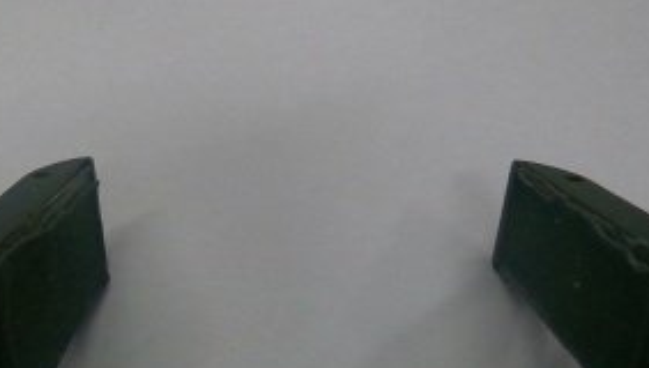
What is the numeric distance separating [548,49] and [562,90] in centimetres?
1.7

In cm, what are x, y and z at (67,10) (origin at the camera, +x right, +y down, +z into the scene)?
(-7.6, -5.2, 14.2)

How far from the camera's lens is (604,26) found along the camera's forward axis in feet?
0.534

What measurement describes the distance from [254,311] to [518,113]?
8.7 centimetres

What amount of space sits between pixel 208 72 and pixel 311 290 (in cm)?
6.7

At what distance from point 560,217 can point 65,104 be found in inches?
4.41

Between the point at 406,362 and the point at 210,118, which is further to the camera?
the point at 210,118

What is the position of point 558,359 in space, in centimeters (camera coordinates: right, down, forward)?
(4.4, 3.3, 9.8)

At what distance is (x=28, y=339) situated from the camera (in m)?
0.060

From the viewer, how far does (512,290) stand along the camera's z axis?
106 mm

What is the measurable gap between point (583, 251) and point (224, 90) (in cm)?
9.1

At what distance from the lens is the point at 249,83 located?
0.132 m

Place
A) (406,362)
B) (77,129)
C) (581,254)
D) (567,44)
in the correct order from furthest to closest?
1. (567,44)
2. (77,129)
3. (406,362)
4. (581,254)

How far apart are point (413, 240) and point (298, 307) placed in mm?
29

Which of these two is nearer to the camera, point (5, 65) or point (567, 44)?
point (5, 65)

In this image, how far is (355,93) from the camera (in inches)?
5.27

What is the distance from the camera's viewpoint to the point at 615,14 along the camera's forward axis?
0.167 meters

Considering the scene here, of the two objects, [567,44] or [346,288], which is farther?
[567,44]

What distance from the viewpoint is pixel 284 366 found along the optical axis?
0.297 ft

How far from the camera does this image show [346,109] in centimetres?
13.0

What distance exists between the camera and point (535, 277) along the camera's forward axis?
8.4 cm

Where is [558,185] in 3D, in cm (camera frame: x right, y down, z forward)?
(3.5, 0.0, 8.1)

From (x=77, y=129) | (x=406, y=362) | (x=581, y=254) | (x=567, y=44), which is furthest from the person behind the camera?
(x=567, y=44)
